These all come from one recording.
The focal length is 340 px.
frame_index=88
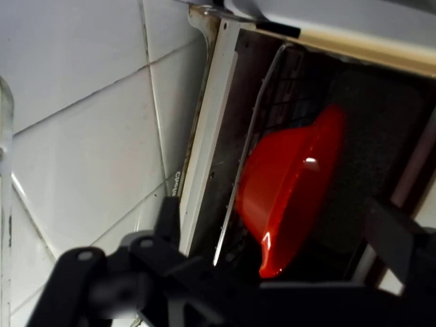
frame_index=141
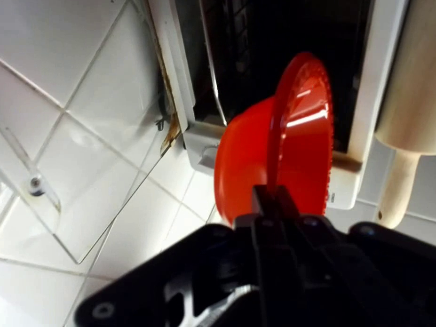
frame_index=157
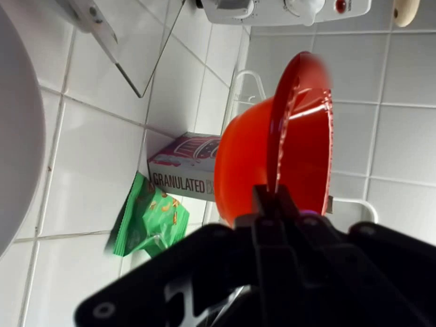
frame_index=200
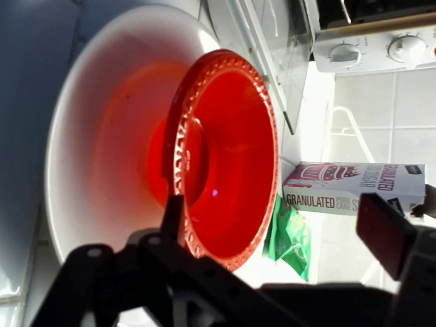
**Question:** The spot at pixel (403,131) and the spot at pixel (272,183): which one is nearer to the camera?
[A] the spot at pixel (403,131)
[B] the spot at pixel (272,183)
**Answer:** B

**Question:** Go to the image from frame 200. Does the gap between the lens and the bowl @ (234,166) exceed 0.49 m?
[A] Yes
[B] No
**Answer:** B

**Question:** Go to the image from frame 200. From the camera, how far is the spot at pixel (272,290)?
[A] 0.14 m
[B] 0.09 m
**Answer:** B

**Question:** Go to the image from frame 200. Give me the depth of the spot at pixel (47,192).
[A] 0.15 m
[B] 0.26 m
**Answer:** A

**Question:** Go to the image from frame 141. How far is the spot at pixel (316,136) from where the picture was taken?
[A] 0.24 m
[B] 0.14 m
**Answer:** A

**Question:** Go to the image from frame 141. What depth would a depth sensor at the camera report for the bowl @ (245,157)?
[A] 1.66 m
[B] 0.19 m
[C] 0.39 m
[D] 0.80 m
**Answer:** B

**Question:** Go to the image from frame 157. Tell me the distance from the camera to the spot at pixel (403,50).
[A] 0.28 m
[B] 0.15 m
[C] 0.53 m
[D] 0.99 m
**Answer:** C

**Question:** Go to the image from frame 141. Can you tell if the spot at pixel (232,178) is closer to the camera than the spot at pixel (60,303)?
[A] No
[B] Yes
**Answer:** B

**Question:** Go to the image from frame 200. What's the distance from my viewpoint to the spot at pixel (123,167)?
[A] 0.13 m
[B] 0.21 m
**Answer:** B

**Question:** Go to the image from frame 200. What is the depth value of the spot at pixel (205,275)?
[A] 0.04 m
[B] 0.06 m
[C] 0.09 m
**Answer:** C

